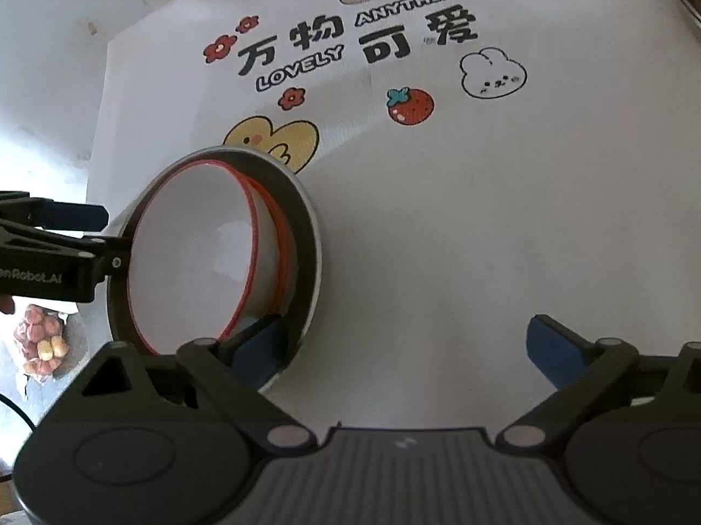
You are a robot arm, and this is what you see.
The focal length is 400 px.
the white bowl located at (204, 248)/the red fruit located at (409, 106) farther from lens	red fruit
the red fruit located at (409, 106) aperture needed (cm)	2.8
